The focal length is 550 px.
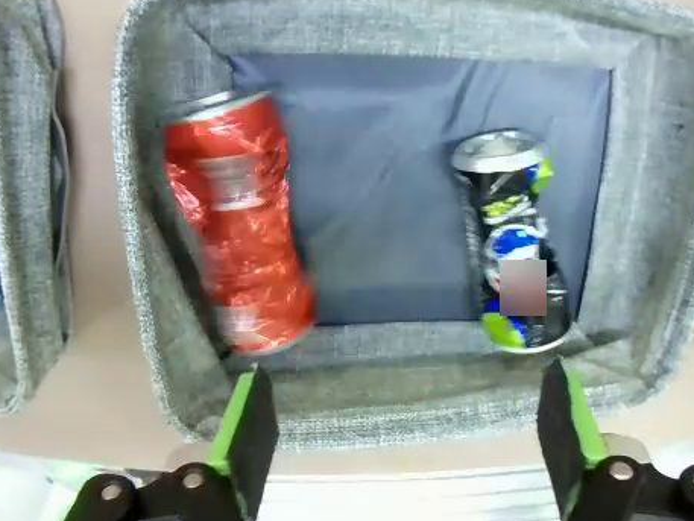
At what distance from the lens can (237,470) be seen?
0.369ft

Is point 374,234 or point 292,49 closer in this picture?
point 292,49

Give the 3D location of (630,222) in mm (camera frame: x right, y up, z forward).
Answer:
(173, 23, 305)

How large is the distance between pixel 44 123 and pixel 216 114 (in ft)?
0.333

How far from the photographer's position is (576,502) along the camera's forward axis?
0.298 feet

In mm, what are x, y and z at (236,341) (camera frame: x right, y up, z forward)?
(-58, -42, 281)

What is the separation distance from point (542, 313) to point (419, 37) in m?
0.159

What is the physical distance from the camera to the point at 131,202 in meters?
0.205

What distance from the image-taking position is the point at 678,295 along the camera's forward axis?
27.1 centimetres

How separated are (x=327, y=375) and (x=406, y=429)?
69mm

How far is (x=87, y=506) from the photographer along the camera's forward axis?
9.2cm

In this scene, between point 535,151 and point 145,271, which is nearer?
point 145,271

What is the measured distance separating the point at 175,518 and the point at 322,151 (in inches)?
8.81

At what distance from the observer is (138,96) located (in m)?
0.212

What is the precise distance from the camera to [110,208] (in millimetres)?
297

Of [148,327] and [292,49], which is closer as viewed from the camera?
[148,327]

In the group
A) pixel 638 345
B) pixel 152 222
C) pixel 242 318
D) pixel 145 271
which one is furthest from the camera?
pixel 638 345

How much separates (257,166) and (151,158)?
0.170 feet

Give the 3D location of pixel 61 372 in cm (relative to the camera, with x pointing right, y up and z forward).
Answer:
(-19.4, -7.7, 33.4)

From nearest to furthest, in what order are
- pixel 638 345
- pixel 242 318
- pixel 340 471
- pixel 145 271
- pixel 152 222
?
pixel 145 271
pixel 152 222
pixel 242 318
pixel 638 345
pixel 340 471

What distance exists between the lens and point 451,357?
0.332m

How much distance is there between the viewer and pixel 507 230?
26.7 centimetres
